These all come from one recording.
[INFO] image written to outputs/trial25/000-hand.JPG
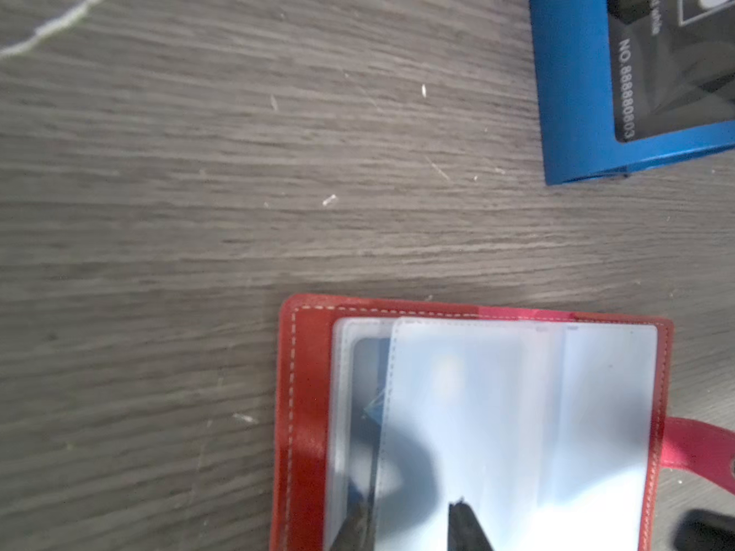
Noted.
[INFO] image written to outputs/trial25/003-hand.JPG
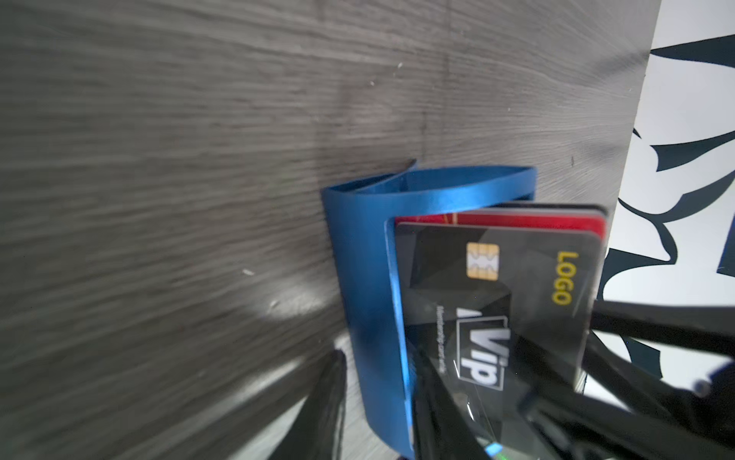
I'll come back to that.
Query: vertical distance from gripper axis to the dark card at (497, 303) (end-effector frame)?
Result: up 0.03 m
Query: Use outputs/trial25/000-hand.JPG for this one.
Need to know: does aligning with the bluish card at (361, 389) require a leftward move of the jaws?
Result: yes
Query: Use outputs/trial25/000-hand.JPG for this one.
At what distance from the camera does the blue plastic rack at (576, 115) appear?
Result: 0.12 m
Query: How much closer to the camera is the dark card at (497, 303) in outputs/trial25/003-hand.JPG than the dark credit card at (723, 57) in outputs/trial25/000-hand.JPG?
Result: 0.02 m
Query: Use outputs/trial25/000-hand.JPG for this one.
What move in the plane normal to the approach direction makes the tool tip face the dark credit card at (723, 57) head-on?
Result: right 0.09 m, then up 0.10 m
